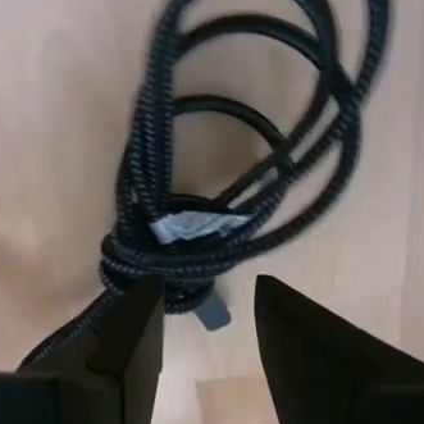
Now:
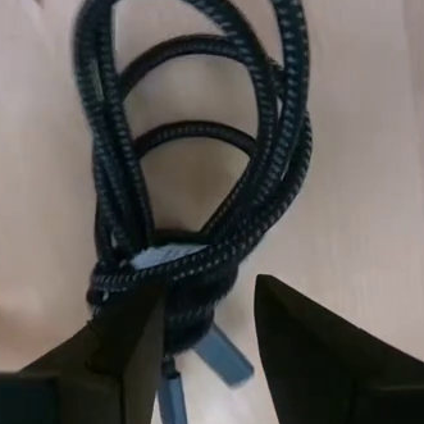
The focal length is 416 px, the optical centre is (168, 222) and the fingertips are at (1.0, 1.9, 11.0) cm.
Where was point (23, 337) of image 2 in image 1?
[13, 269]
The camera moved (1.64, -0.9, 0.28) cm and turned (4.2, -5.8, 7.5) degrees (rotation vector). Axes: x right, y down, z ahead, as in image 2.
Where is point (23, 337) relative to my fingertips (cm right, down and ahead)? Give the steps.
Match in image 1: (13, 269)
Lens distortion: small
With the camera's turn undone = (13, 269) rotated by (-4.2, 5.8, -7.5) degrees = (67, 315)
Disparity in x = 67 - 23 = 44 px
Pixels from centre = 67 - 168 = -101 px
Depth = (focal length × move right - pixels from centre × move ahead) / disparity = (416 × 1.64 - (-101) × 0.28) / 44 = (682.24 - (-28.28)) / 44 = 710.52 / 44 = 16.1 cm
Right of the camera = (x - centre x) × depth / focal length = (23 - 168) × 16.1 / 416 = -5.6 cm
Down from the camera = (y - centre y) × depth / focal length = (337 - 222) × 16.1 / 416 = 4.5 cm
Offset = (right, down, depth) - fingertips = (-5.6, 4.5, 16.1) - (1.0, 1.9, 11.0) = (-6.6, 2.6, 5.1) cm
Between the fingers? no
